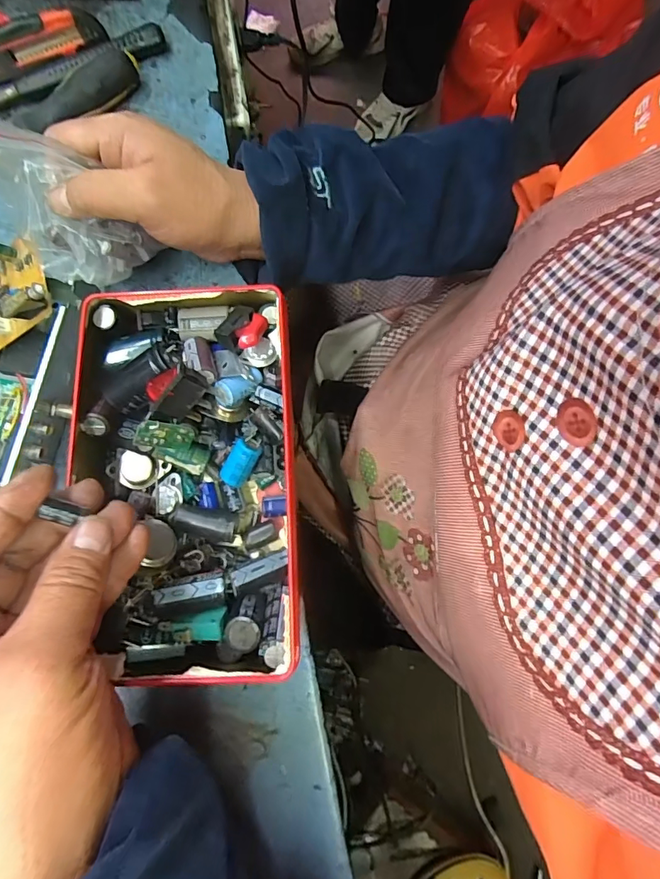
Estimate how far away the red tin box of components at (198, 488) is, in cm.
27.1
